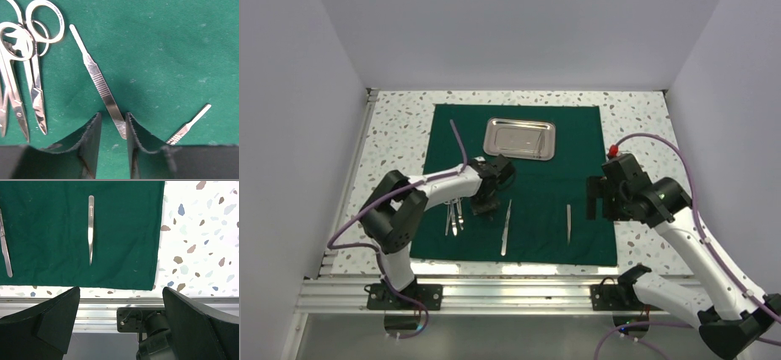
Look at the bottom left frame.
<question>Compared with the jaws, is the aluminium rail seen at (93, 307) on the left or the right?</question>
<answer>left</answer>
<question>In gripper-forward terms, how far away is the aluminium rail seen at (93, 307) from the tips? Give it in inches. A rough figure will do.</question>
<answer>roughly 3 inches</answer>
